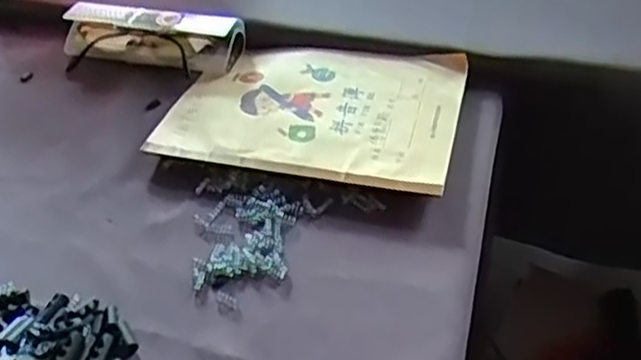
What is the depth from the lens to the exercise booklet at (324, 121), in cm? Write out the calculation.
Edge pixels: (154, 127), (448, 169)
True size across the line of sight ≈ 21.5 cm
Apparent size = sqrt((448 - 154)^2 + (169 - 127)^2) = 297 px
Focal length ≈ 720 px
Distance from the camera = focal length * true size / apparent size = 720 * 21.5 / 297 = 52.1 cm
